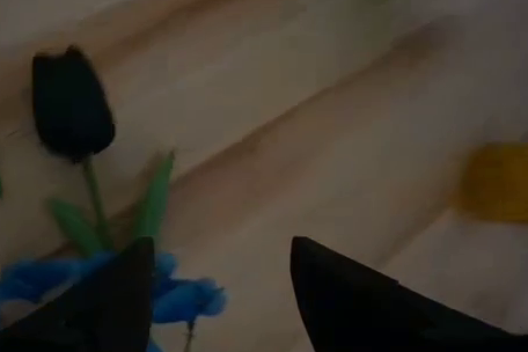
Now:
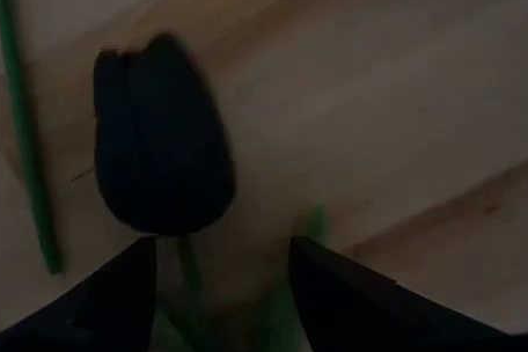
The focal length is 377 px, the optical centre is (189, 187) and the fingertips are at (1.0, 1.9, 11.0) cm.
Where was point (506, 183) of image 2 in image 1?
[263, 133]
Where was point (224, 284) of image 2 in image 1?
[110, 200]
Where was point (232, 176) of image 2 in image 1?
[113, 129]
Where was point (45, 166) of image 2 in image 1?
out of view
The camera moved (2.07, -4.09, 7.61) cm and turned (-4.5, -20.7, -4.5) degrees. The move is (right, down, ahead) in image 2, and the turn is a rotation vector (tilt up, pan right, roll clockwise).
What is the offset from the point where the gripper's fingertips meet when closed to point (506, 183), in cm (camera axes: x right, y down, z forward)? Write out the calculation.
Same point in image 1: (263, 133)
Lens distortion: small
Corrected for the turn = (263, 133) rotated by (4.5, 20.7, 4.5) degrees = (432, 104)
Parallax in y = 104 - 183 = -79 px
Pixels from centre = 104 - 187 = -83 px
Depth = (focal length * move down - pixels from centre * move ahead) / parallax = (377 * (-4.09) - (-83) * 7.61) / (-79) = (-1541.93 - (-631.63)) / (-79) = -910.3 / (-79) = 11.5 cm
Right of the camera = (x - centre x) * depth / focal length = (506 - 189) * 11.5 / 377 = 9.7 cm
Down from the camera = (y - centre y) * depth / focal length = (183 - 187) * 11.5 / 377 = -0.1 cm
From the fingertips = (right, down, depth) - fingertips = (9.7, -0.1, 11.5) - (1.0, 1.9, 11.0) = (8.7, -2.0, 0.5) cm
Between the fingers? no
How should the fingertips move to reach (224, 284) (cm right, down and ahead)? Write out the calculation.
Same point in image 1: (110, 200)
Lens distortion: small
Corrected for the turn = (110, 200) rotated by (4.5, 20.7, 4.5) degrees = (248, 169)
Parallax in y = 169 - 284 = -115 px
Pixels from centre = 169 - 187 = -18 px
Depth = (focal length * move down - pixels from centre * move ahead) / parallax = (377 * (-4.09) - (-18) * 7.61) / (-115) = (-1541.93 - (-136.98)) / (-115) = -1404.95 / (-115) = 12.2 cm
Right of the camera = (x - centre x) * depth / focal length = (224 - 189) * 12.2 / 377 = 1.1 cm
Down from the camera = (y - centre y) * depth / focal length = (284 - 187) * 12.2 / 377 = 3.1 cm
From the fingertips = (right, down, depth) - fingertips = (1.1, 3.1, 12.2) - (1.0, 1.9, 11.0) = (0.1, 1.2, 1.2) cm
Between the fingers? maybe
